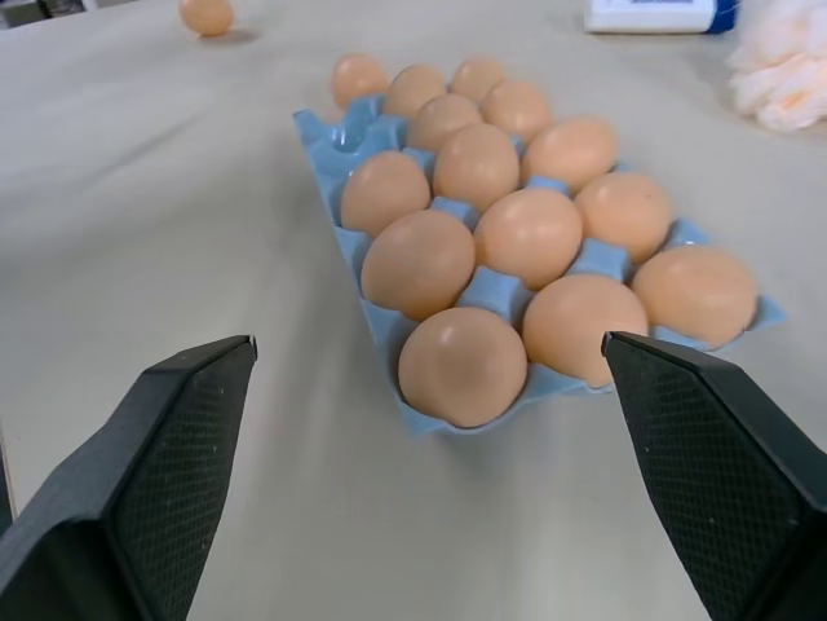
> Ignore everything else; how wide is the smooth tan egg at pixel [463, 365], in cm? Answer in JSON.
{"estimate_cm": 2.9}
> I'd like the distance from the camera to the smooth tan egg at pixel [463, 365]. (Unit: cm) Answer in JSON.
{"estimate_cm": 11.3}
